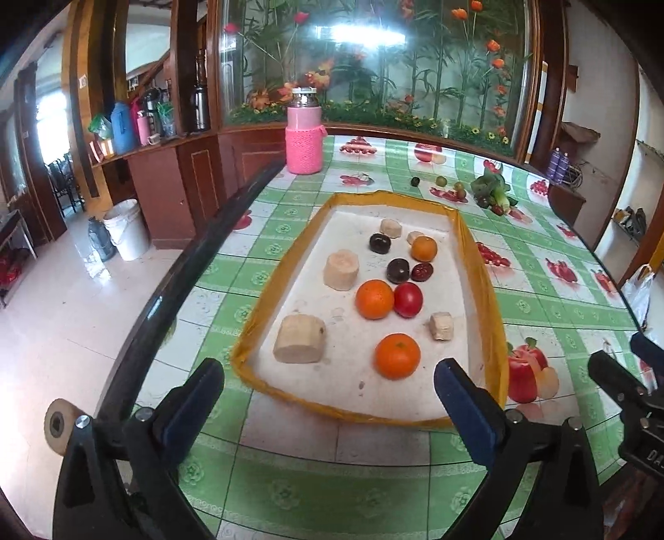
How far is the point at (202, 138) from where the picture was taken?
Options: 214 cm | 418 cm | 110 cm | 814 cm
110 cm
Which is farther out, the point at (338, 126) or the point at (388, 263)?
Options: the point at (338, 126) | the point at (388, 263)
the point at (338, 126)
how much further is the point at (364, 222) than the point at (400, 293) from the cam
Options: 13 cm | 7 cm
13 cm
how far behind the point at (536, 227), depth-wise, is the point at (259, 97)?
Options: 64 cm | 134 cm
64 cm
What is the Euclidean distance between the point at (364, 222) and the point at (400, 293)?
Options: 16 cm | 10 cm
16 cm
